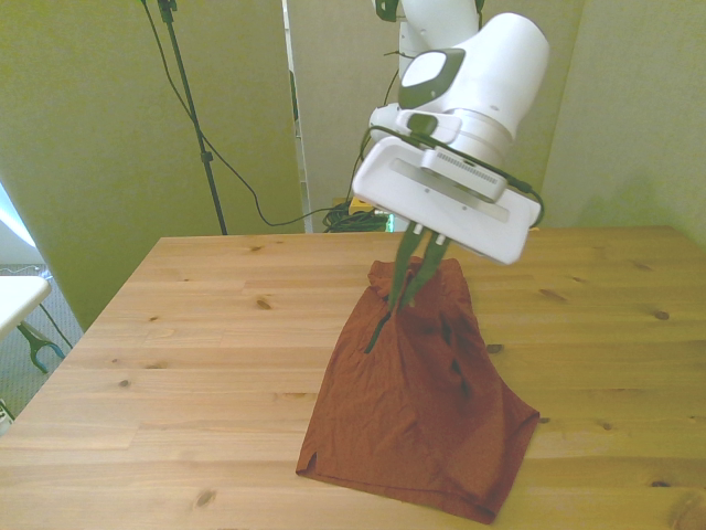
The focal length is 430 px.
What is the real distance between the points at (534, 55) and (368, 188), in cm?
22.4
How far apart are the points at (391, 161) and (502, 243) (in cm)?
15.2
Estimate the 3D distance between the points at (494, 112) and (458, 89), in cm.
5.4
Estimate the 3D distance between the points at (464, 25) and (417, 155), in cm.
30.7
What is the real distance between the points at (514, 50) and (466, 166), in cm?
13.0
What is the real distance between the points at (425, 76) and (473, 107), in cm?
8.7
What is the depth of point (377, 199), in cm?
47.7
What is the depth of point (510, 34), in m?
0.459
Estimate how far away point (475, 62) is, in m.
0.470
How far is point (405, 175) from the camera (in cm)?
47.7
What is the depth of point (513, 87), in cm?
45.4
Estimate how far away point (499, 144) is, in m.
0.459
